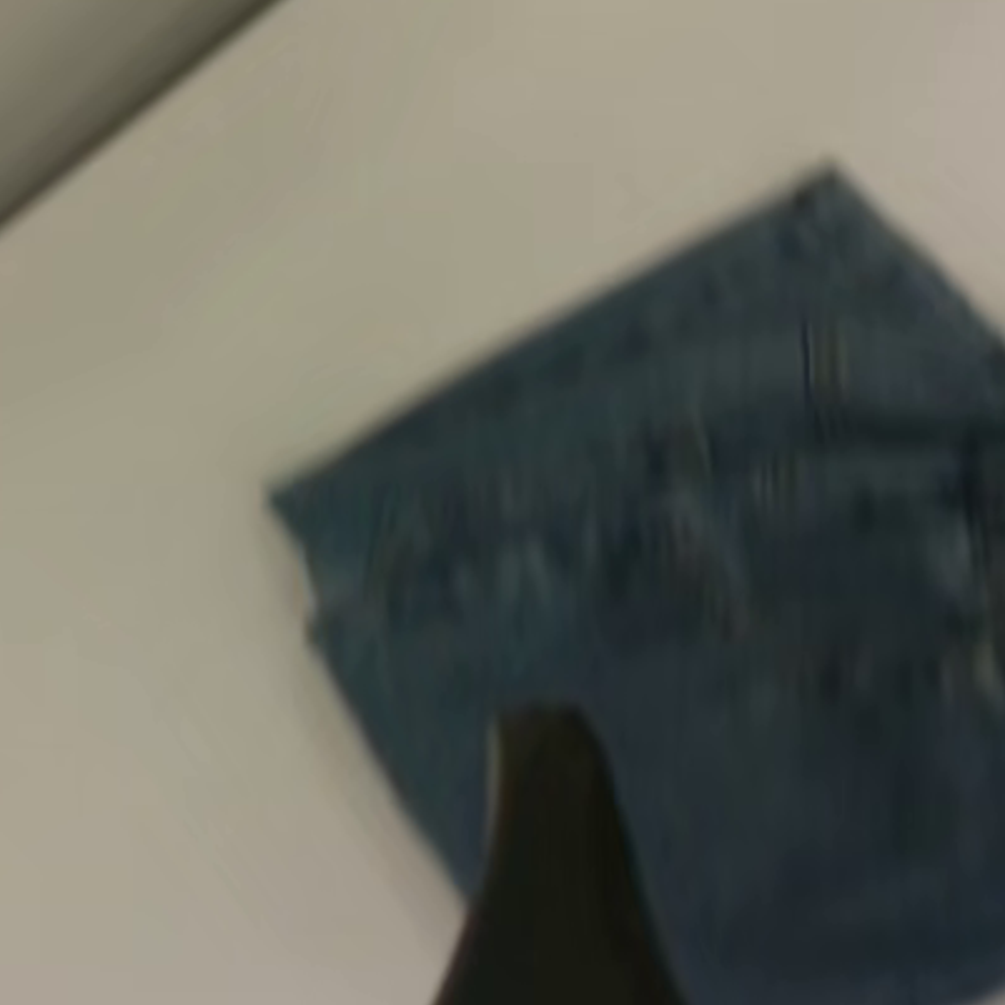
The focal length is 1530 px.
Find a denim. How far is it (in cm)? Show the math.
Pixel: (758, 517)
Edge pixels: (593, 303), (982, 993)
Apparent size = sqrt((982 - 593)^2 + (993 - 303)^2) = 792 px
Actual size: about 23.3 cm
Depth = focal length * actual size / apparent size = 1530 * 23.3 / 792 = 45.0 cm
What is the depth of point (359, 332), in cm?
54.1
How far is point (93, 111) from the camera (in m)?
0.657
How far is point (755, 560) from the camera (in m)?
0.461
